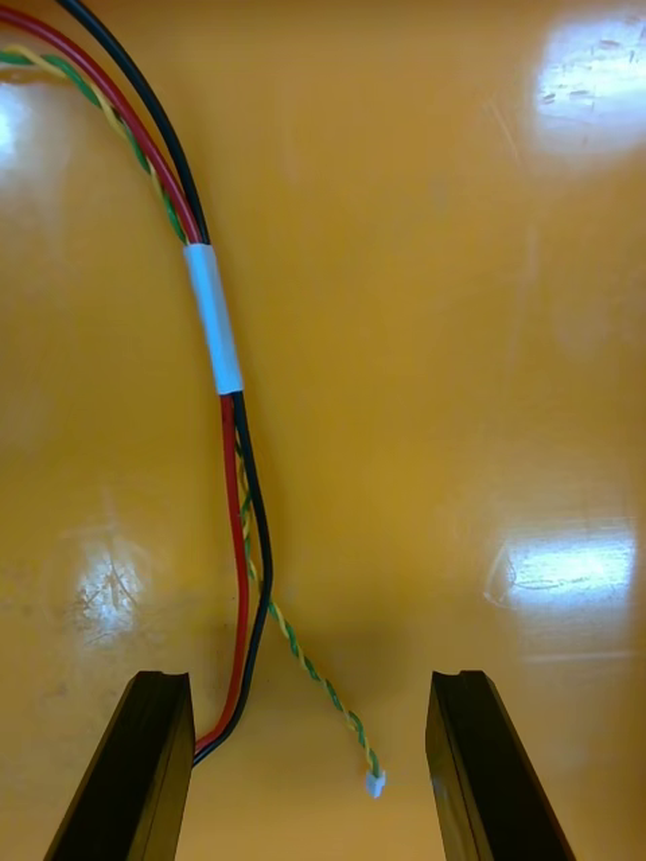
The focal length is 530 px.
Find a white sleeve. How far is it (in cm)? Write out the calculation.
Location: (217, 324)
Edges: (197, 243), (232, 393)
Apparent size = √((232 - 197)² + (393 - 243)²) = 154 px
Real size ≈ 2.5 cm
Depth = focal length · real size / apparent size = 530 · 2.5 / 154 = 8.6 cm
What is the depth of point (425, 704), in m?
0.125
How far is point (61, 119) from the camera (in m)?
0.078
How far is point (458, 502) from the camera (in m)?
0.105
